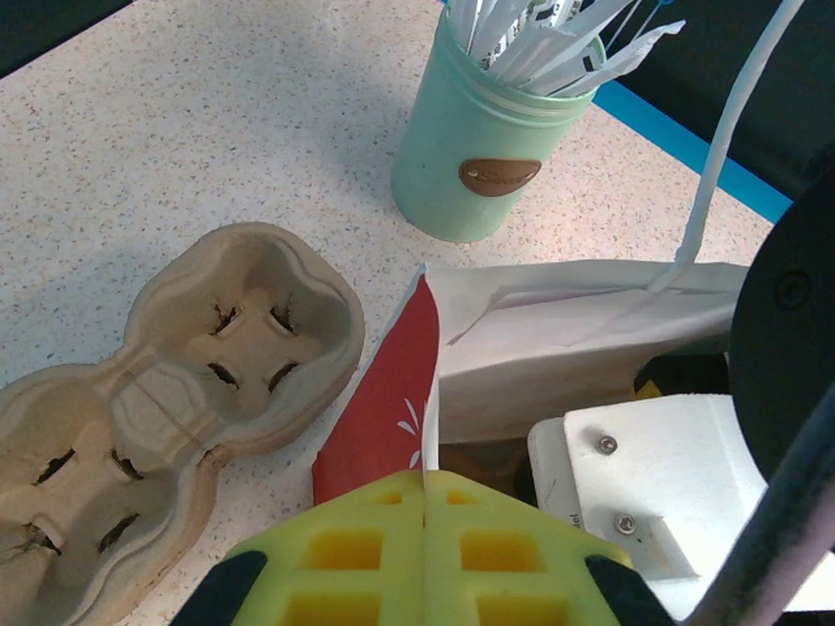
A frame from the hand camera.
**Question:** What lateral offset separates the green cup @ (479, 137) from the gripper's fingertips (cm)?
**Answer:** right by 3.2 centimetres

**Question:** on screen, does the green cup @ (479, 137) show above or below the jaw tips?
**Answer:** above

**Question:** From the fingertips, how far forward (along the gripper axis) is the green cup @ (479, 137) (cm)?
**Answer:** 26.2 centimetres

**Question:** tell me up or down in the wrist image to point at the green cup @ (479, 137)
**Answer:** up

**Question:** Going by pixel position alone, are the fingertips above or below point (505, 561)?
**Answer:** above

